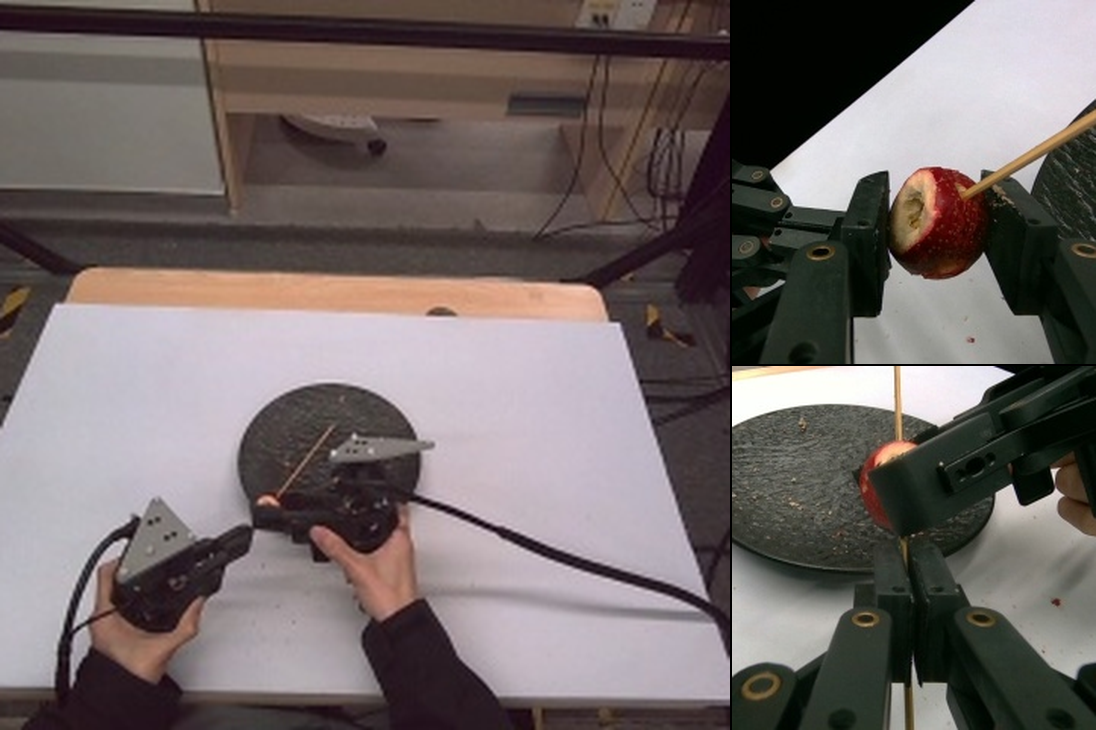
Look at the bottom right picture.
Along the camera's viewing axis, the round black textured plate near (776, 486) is 22.1 centimeters out.
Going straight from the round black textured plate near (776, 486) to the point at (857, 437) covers 9.6 centimeters.
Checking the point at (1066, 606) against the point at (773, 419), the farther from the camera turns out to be the point at (773, 419).
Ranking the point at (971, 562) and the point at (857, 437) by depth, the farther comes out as the point at (857, 437).
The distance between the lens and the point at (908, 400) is 40.0 centimeters.
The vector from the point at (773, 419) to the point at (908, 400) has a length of 18.6 centimeters.
